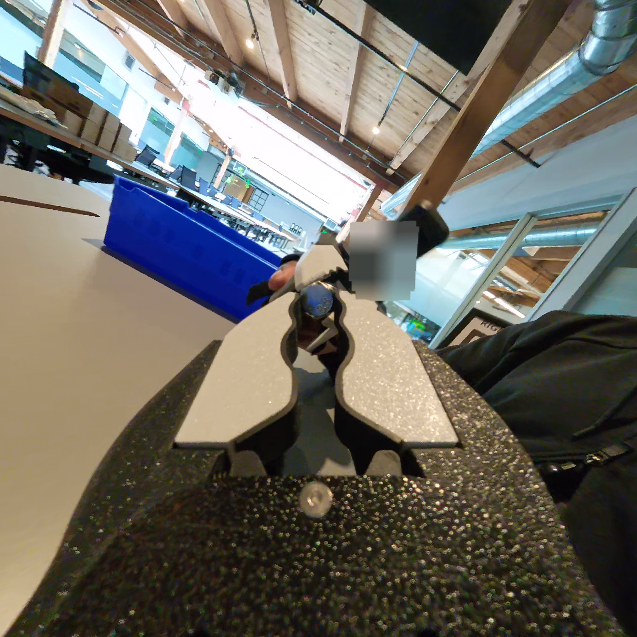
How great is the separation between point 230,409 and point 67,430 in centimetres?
14.8

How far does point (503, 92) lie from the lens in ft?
5.095

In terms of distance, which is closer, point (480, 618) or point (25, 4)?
point (480, 618)

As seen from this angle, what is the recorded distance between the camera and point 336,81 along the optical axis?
13.959 ft

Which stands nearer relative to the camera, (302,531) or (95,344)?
(302,531)

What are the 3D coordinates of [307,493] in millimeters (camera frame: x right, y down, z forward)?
(-2, 34, 52)

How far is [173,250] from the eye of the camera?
0.400m

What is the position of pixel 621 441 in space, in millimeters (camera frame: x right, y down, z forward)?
(261, 106, 230)

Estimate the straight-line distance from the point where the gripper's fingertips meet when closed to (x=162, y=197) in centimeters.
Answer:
48.3

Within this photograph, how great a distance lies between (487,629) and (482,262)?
4650 millimetres

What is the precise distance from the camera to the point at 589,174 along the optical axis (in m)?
2.283

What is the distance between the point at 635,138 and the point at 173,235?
337.2 cm

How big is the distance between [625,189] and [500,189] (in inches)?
69.22

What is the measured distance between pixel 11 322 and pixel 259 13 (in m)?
5.686

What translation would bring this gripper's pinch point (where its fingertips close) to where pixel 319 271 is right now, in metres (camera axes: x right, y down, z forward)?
(0.001, -0.020, 0.025)

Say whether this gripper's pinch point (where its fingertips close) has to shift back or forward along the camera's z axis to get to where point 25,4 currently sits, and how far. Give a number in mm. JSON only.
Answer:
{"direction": "forward", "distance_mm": 4366}

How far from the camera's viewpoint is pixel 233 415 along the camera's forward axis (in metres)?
0.069

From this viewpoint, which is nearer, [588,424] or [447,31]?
[588,424]

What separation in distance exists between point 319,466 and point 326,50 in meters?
5.268

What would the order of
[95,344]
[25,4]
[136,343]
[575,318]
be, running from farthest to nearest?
[25,4] → [575,318] → [136,343] → [95,344]

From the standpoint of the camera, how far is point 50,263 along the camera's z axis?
0.935ft

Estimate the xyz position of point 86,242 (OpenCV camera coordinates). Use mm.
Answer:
(-330, -108, 380)

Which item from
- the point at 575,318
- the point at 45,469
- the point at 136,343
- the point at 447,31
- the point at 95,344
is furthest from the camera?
the point at 447,31

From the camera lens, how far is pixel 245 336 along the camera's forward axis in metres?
0.097

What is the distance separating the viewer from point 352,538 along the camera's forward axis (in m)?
0.045

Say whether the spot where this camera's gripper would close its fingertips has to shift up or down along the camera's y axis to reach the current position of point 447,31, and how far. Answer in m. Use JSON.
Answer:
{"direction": "up", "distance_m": 1.791}

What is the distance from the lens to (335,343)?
0.274 meters
